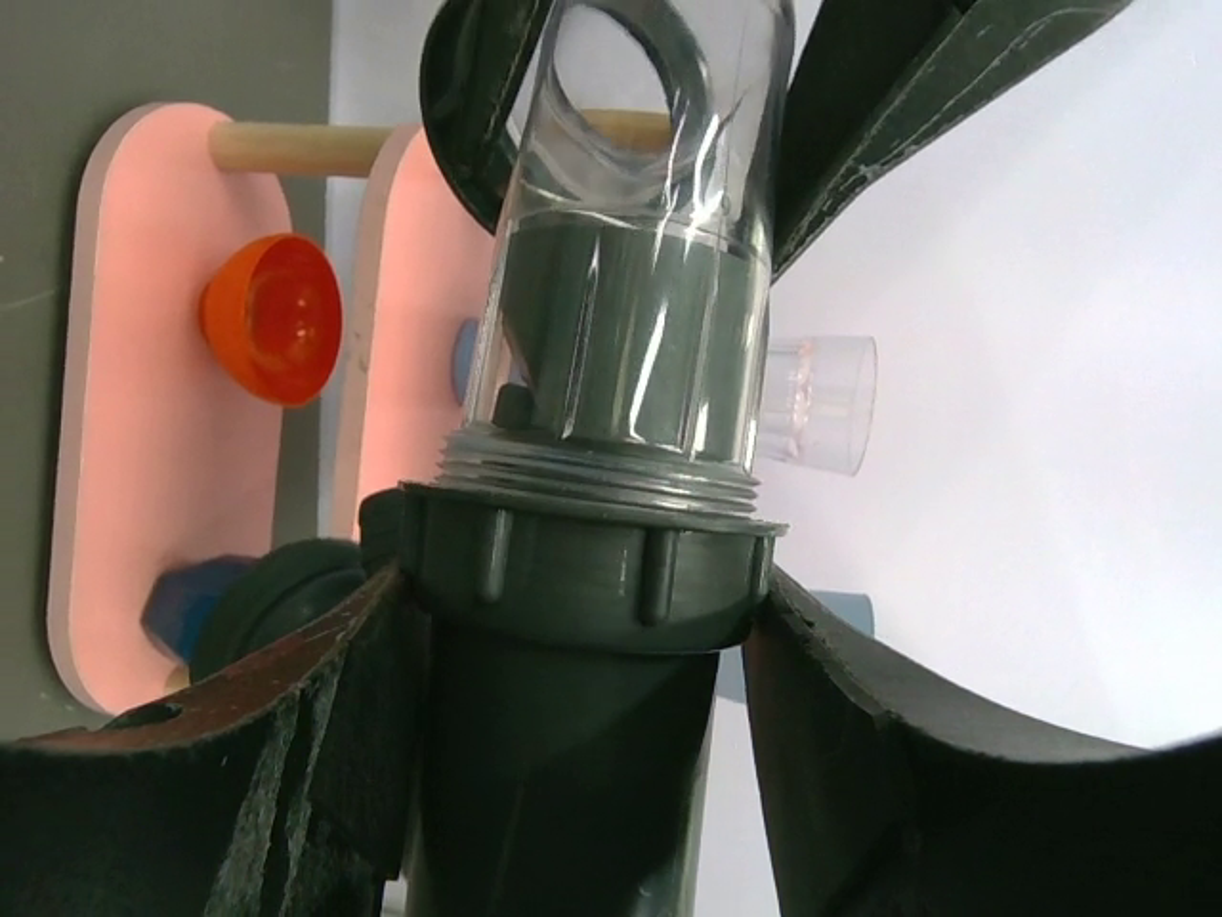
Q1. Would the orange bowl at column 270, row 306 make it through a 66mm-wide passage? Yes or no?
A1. No

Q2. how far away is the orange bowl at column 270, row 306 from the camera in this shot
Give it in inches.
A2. 19.5in

